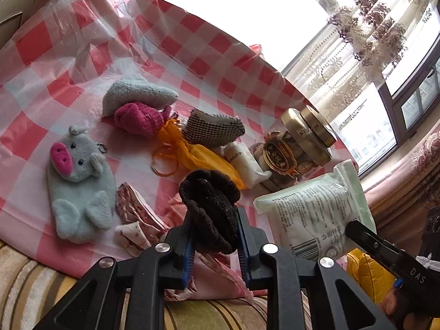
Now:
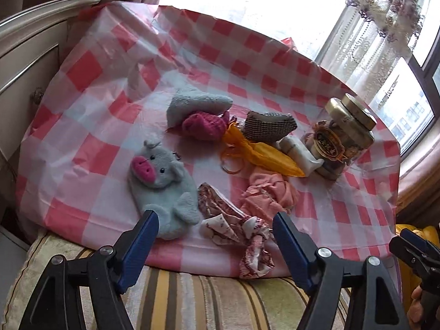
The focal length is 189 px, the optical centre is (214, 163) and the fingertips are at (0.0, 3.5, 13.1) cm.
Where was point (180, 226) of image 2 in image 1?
[90, 229]
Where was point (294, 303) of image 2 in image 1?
out of view
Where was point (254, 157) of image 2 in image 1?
[189, 160]
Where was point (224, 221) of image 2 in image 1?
[140, 230]
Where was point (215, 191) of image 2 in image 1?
[135, 193]
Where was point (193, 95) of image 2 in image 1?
[135, 83]
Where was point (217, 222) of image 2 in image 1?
[131, 231]
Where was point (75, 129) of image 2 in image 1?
[10, 105]
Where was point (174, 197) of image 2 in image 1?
[89, 195]
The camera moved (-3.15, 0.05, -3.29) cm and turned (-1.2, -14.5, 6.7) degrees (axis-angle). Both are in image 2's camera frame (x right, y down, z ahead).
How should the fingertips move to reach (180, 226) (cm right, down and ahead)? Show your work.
Match in image 1: (90, 229)
Lens distortion: too large to triangulate
Depth by eye ≈ 19.2 cm
Right of the camera ≈ -3.7 cm
Down from the camera ≈ 6.7 cm
From the fingertips = (right, down, depth) − fingertips = (-3.7, 6.7, 19.2) − (0.0, 3.5, 13.1) = (-3.7, 3.2, 6.1) cm
Between the fingers? no
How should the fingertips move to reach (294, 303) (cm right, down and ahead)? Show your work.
Match in image 1: out of view, so can't triangulate
Depth by eye ≈ 14.5 cm
Right of the camera ≈ 8.4 cm
Down from the camera ≈ 14.7 cm
From the fingertips = (right, down, depth) − fingertips = (8.4, 14.7, 14.5) − (0.0, 3.5, 13.1) = (8.4, 11.2, 1.4) cm
Between the fingers? no
